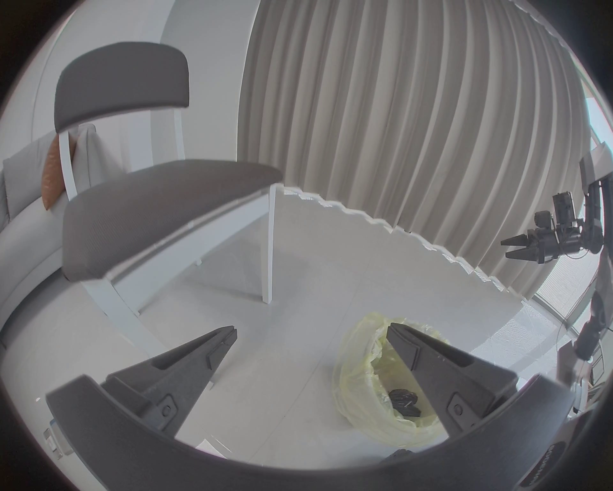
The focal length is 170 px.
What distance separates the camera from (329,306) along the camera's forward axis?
0.604 m

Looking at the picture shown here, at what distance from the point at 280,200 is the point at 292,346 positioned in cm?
117.5

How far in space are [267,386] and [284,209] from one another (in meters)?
1.116

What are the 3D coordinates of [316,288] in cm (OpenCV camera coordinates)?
(4.0, 17.3, 66.9)

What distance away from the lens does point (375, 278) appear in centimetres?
76.9

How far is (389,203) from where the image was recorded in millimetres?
1233

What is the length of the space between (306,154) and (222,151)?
99.1 centimetres

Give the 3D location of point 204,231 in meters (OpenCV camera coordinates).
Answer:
(-0.142, -0.020, 0.208)

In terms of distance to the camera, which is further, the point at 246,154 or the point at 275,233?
the point at 246,154

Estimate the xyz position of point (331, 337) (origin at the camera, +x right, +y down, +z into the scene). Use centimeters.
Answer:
(8.2, 30.1, 50.3)

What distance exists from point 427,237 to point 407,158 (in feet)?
2.134

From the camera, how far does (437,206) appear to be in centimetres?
104.2

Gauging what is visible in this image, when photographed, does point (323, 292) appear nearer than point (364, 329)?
No

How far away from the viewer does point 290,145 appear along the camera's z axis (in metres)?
1.382

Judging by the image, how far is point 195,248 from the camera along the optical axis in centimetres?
19.9

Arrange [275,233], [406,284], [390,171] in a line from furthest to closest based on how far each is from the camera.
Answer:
[390,171]
[275,233]
[406,284]

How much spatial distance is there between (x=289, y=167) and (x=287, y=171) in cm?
4.8

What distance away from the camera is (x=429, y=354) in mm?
52

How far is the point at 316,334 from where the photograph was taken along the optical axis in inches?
19.84

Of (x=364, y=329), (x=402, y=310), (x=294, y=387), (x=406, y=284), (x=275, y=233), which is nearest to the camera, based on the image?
(x=364, y=329)

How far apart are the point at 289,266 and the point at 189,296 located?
435 mm

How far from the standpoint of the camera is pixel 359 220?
1302 millimetres
